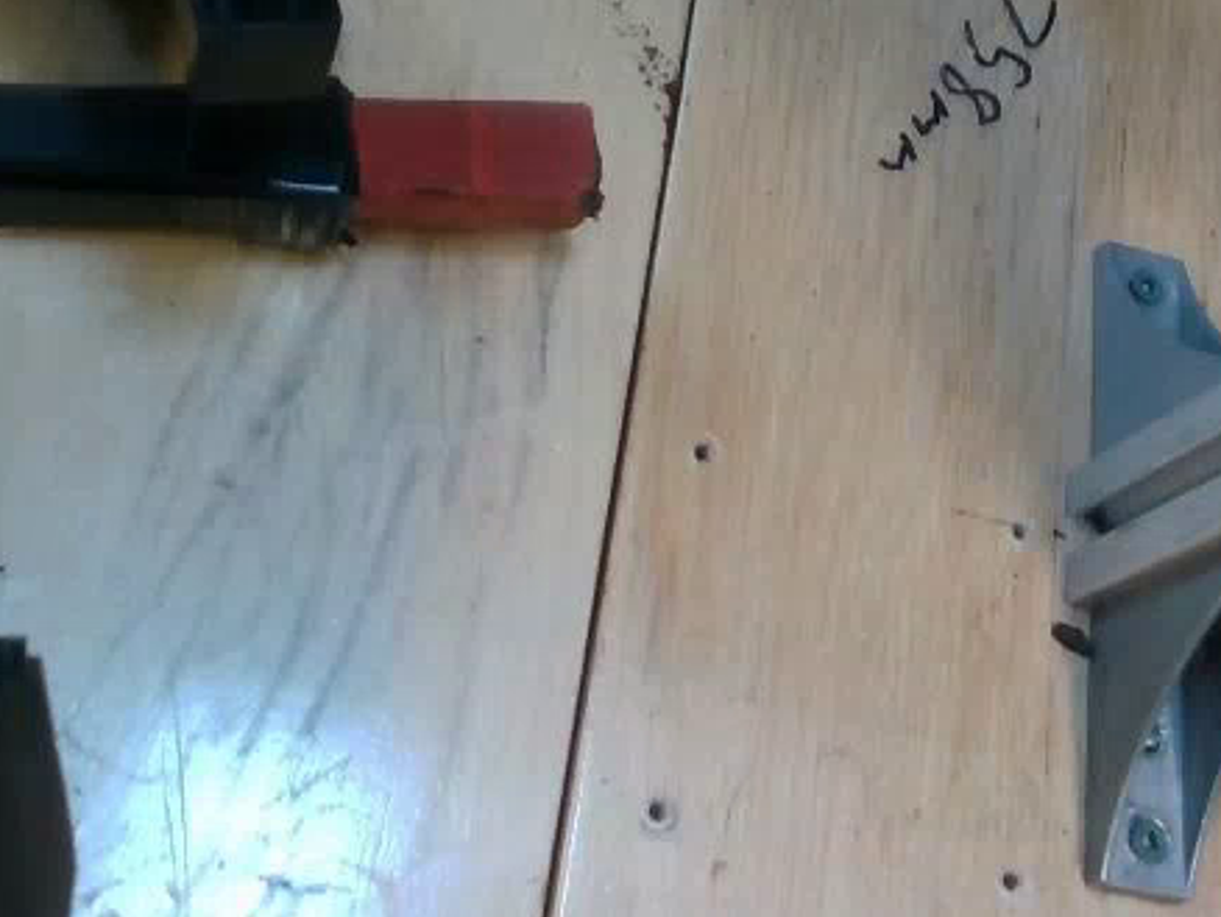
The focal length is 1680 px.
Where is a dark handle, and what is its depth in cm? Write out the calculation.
Location: (20, 154)
Edges: (143, 225), (144, 86)
Size in pixels = sqrt((144 - 143)^2 + (225 - 86)^2) = 139 px
Physical size ≈ 2.5 cm
Distance from the camera = focal length * physical size / size in pixels = 1680 * 2.5 / 139 = 30.2 cm
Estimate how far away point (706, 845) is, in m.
0.31
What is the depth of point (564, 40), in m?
0.36
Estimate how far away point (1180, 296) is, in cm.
38.3
